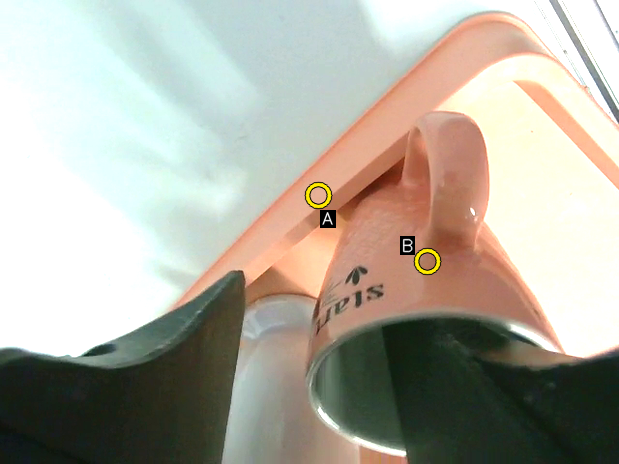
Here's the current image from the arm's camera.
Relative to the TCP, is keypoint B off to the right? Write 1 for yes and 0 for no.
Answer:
1
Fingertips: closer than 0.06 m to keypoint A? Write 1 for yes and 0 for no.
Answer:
1
